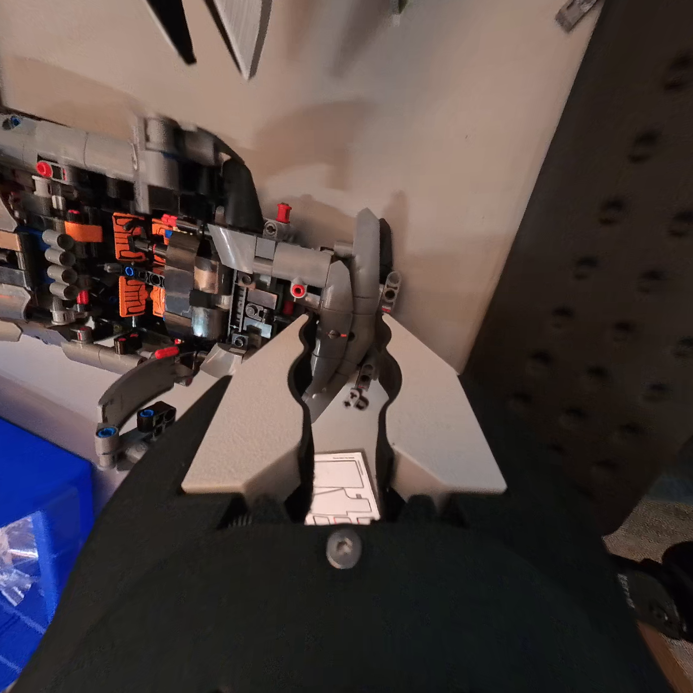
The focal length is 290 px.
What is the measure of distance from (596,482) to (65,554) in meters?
0.42

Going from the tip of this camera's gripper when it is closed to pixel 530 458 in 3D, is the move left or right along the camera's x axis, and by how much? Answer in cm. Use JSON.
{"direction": "right", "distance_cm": 4.3}

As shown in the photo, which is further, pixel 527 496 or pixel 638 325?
pixel 638 325

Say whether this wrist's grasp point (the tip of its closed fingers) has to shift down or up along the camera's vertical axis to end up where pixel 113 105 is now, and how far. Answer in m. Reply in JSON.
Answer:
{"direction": "up", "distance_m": 0.125}

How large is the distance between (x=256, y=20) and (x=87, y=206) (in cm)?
11.7

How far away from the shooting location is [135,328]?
0.551 feet

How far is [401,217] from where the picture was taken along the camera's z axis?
0.15 metres

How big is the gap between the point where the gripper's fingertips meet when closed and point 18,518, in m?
0.29

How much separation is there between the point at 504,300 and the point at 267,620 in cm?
14.5

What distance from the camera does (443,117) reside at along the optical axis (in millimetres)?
133

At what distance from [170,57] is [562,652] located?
25.7 centimetres

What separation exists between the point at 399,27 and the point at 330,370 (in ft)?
0.51

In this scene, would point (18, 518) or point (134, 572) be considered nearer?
point (134, 572)

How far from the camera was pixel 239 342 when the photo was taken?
5.84 inches

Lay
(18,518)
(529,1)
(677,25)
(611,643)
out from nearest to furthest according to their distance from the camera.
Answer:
(611,643)
(677,25)
(529,1)
(18,518)

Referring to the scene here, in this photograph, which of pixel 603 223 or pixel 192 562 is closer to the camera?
pixel 192 562

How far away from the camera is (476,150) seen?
0.13m

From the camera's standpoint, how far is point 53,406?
0.27m

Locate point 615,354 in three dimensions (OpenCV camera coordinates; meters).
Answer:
(0.117, 0.004, 0.126)

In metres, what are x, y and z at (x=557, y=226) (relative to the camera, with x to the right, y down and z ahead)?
(0.088, -0.050, 0.121)

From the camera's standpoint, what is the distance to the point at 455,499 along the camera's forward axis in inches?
2.40

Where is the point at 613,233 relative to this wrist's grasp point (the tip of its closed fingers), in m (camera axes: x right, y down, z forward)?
(0.105, -0.029, -0.037)

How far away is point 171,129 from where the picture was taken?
11.4 cm

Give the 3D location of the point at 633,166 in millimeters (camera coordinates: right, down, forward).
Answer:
(106, -67, 107)

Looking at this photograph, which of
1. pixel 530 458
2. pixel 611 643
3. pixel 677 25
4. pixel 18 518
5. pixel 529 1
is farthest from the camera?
pixel 18 518

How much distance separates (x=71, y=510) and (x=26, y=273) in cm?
23.1

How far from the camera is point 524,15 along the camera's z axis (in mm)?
117
